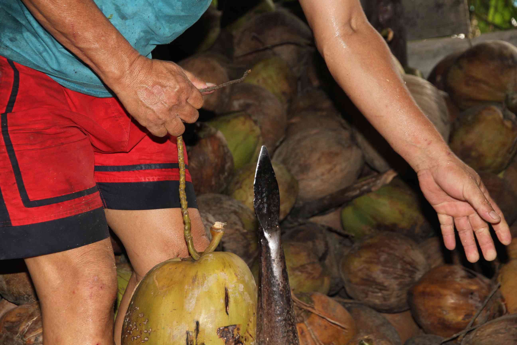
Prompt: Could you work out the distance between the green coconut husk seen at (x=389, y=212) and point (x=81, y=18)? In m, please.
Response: 1.06m

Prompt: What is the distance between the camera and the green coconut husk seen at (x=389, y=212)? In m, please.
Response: 1.81m

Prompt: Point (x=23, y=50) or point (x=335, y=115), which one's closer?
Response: point (x=23, y=50)

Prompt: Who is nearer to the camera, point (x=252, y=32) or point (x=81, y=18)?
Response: point (x=81, y=18)

